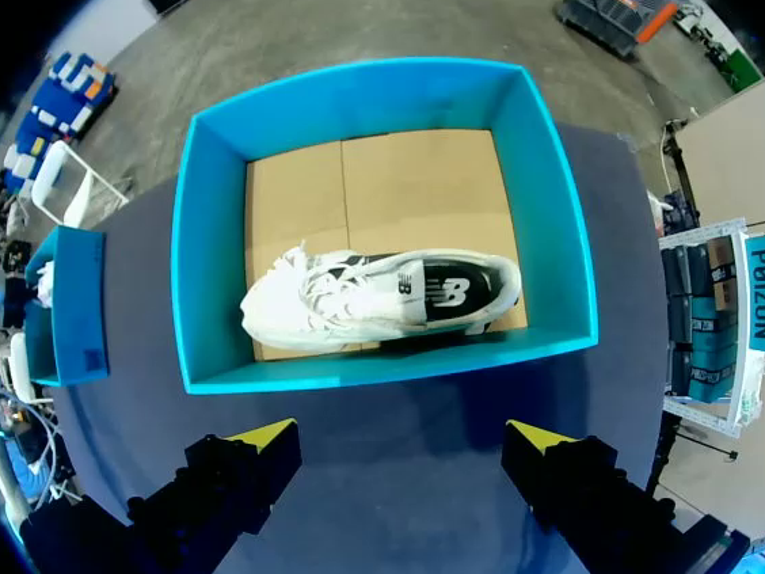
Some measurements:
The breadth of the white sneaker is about 3.0 inches.
